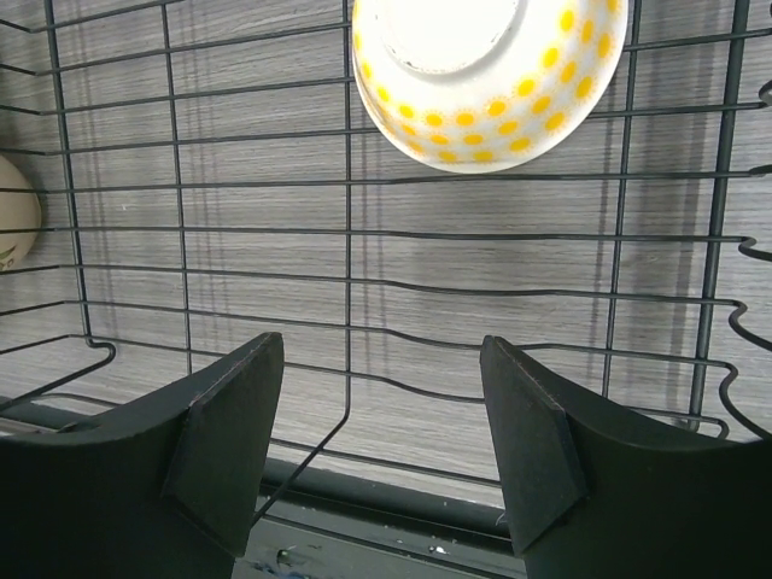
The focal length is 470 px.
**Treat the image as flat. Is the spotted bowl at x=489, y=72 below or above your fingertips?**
above

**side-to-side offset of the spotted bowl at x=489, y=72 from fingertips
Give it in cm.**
3.9 cm to the right

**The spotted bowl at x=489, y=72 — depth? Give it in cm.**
17.2 cm

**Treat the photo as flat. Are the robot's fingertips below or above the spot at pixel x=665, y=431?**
above

